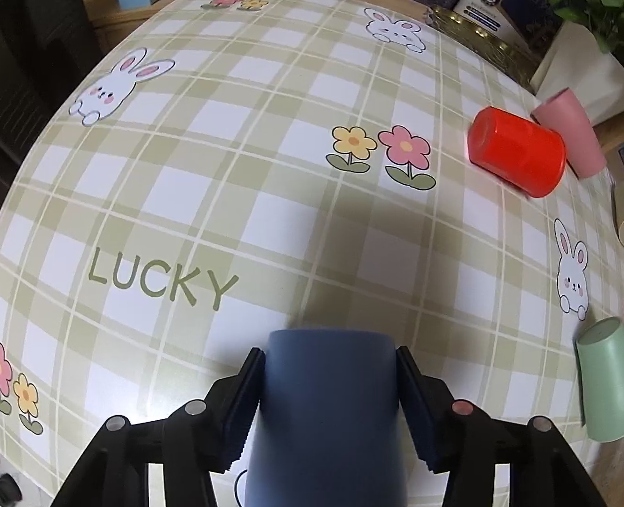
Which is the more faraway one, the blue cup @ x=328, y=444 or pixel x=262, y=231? Between the blue cup @ x=328, y=444 and pixel x=262, y=231, the object deeper in the scene is pixel x=262, y=231.
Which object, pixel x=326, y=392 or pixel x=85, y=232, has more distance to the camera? In this photo, of pixel x=326, y=392 and pixel x=85, y=232, the more distant one is pixel x=85, y=232.
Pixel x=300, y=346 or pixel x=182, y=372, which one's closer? Comparing pixel x=182, y=372 with pixel x=300, y=346, the nearer to the camera is pixel x=300, y=346.
